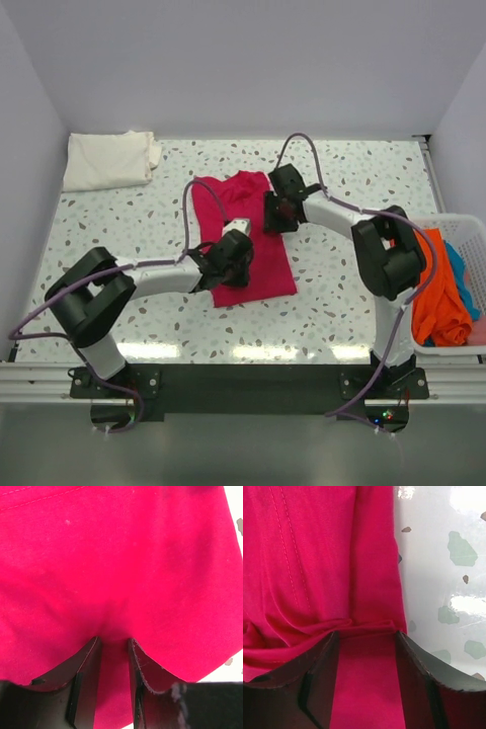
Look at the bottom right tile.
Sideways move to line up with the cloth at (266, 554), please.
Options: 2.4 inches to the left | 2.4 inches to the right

2.4 inches to the left

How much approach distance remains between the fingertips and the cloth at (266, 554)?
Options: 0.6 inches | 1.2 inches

1.2 inches

